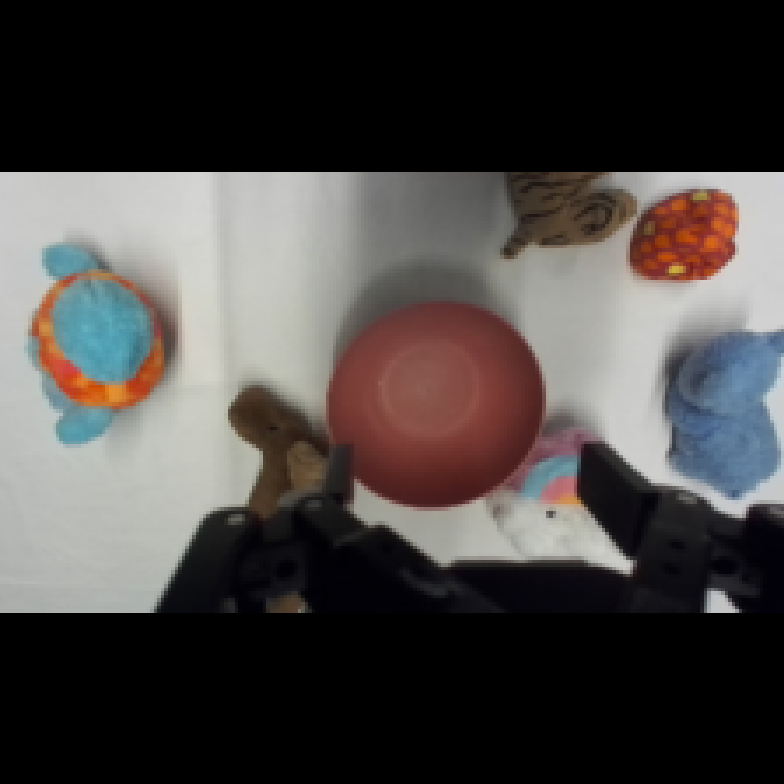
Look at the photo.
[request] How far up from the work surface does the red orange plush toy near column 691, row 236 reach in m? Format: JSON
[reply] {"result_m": 0.054}
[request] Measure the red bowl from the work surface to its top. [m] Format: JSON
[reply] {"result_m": 0.057}
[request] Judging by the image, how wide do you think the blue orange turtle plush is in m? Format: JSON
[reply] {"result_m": 0.099}
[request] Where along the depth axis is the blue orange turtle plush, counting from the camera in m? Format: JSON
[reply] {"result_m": 0.321}
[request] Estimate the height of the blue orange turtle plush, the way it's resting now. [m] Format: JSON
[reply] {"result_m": 0.062}
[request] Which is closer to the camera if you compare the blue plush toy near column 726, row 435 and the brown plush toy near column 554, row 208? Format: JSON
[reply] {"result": "brown plush toy"}
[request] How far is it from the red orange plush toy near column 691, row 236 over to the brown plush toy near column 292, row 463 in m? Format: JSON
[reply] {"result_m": 0.354}
